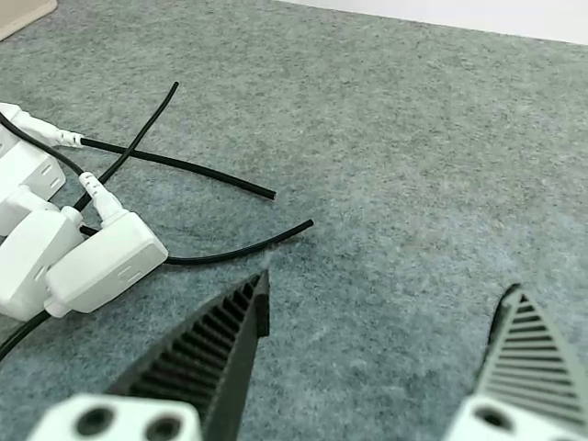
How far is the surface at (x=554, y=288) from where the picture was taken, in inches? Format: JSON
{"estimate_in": 8.3}
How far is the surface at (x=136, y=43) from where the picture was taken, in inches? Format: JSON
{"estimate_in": 14.2}
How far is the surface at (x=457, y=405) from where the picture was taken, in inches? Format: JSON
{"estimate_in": 6.9}
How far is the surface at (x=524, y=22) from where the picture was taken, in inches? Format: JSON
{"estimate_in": 15.0}
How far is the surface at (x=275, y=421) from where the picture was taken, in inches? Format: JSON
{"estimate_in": 6.7}
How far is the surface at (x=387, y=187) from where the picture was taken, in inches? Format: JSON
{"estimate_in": 10.0}
